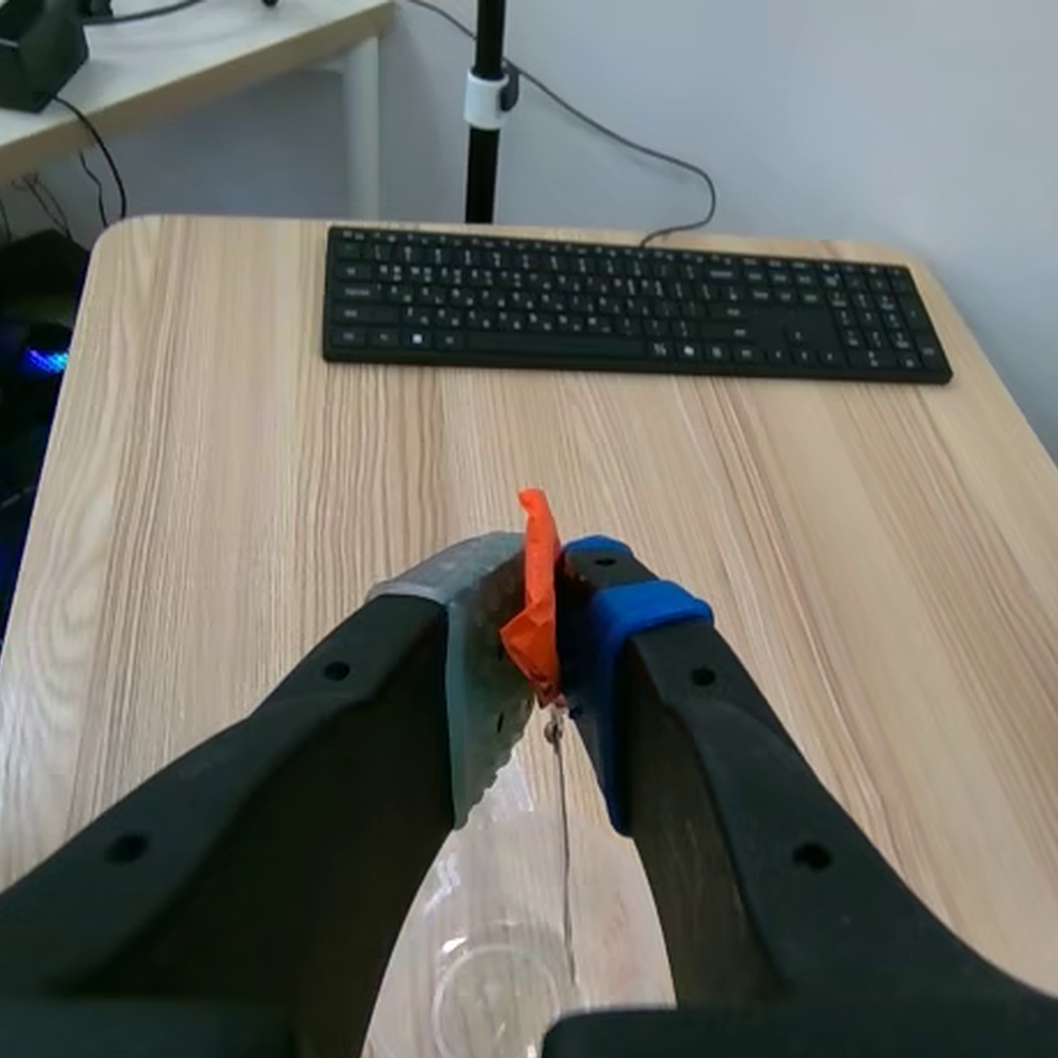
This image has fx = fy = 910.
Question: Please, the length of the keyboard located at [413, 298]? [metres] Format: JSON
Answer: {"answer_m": 0.411}

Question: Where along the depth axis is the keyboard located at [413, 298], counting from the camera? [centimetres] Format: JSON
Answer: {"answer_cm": 55.8}

